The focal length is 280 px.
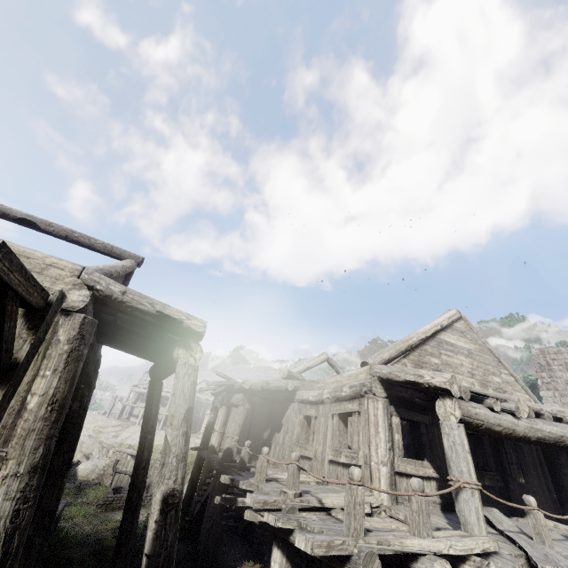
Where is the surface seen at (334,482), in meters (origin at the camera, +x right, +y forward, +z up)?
(0.80, 4.55, -3.18)

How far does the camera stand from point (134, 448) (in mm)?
26812

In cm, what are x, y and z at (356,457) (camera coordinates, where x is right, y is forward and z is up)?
(182, 713, -436)

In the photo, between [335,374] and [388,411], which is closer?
[388,411]

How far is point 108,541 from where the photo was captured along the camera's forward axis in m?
10.2

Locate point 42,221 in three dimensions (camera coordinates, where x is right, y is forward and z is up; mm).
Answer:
(-7917, 9297, 2048)

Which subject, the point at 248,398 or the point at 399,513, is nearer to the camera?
the point at 399,513

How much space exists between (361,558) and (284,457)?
24.8ft

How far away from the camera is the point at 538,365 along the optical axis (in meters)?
20.7

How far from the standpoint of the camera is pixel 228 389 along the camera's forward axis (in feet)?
39.2

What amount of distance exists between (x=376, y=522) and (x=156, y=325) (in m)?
5.70

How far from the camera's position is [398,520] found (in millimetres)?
5707

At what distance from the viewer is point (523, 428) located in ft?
20.2

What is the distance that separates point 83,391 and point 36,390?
8.62 ft

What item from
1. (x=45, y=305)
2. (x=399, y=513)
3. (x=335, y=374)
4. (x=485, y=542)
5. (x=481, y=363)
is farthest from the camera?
(x=335, y=374)

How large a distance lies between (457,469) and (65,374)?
6.78 metres

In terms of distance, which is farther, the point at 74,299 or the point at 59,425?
the point at 74,299

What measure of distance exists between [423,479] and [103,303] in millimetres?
8395

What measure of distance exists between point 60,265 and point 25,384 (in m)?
2.01

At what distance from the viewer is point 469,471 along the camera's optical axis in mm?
4965

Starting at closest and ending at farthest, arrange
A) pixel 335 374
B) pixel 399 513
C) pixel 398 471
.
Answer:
pixel 399 513 < pixel 398 471 < pixel 335 374

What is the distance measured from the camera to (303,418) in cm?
1045

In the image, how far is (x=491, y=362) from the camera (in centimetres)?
1055
